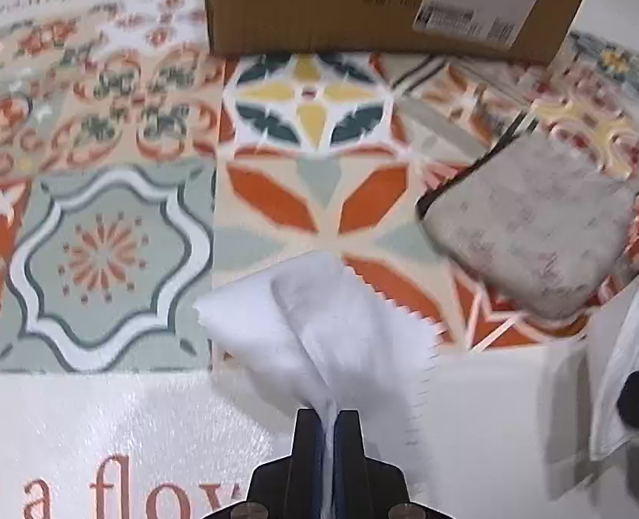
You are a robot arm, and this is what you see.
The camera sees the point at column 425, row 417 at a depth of 149 mm.
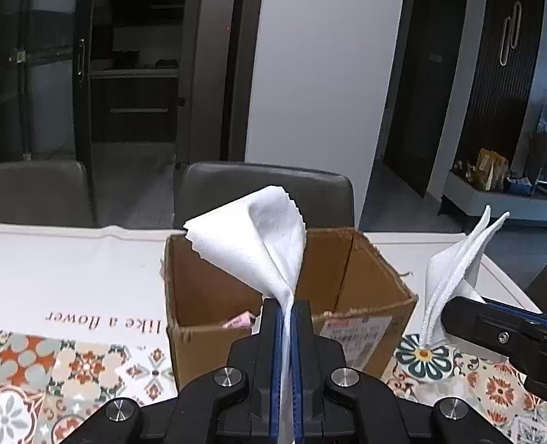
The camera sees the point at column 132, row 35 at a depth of 2966 mm.
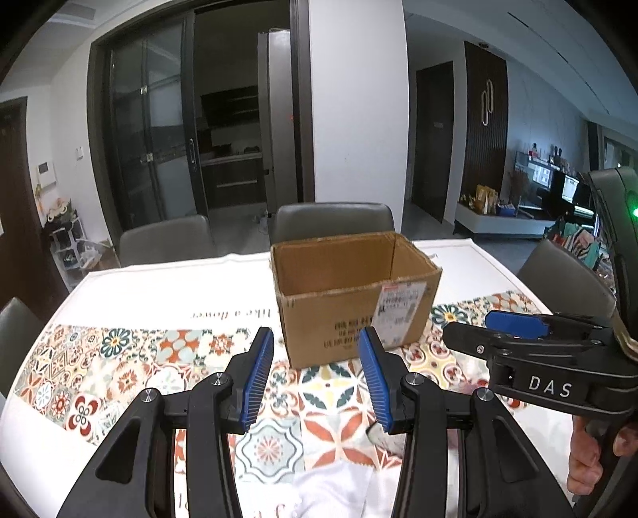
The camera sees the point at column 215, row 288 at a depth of 556 mm.
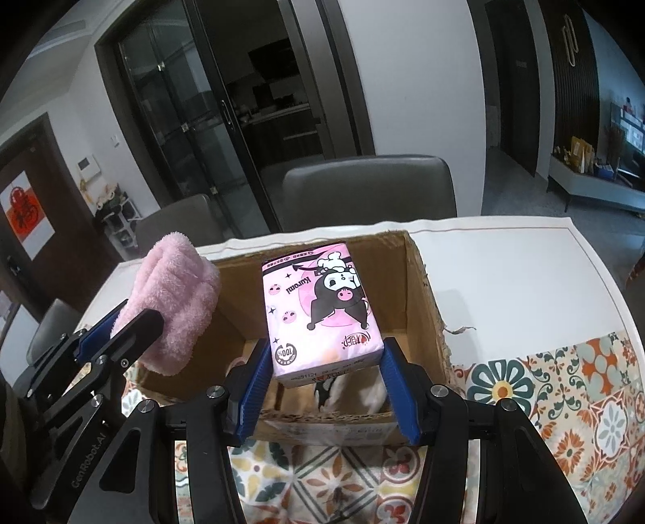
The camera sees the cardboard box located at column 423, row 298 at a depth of 158 mm.
